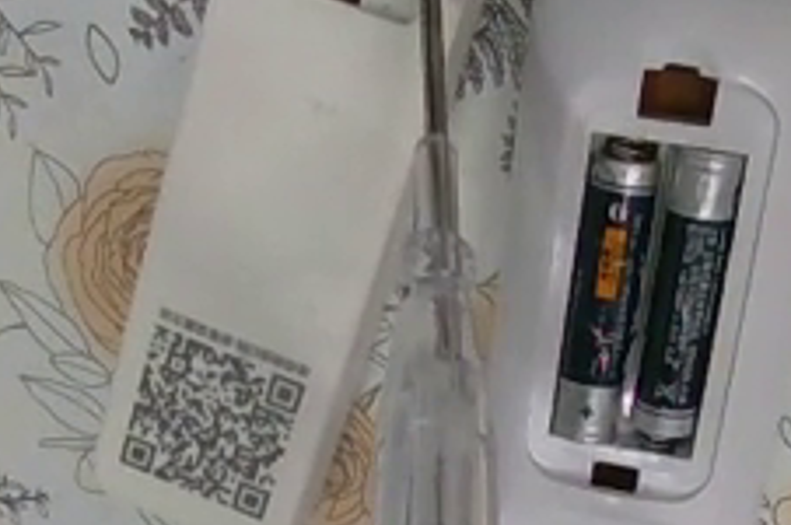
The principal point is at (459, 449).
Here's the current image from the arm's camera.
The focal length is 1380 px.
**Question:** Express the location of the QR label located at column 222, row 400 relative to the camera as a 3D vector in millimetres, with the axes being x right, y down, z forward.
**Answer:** (-37, -8, 215)

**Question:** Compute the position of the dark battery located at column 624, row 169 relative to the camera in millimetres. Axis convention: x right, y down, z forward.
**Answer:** (23, -39, 190)

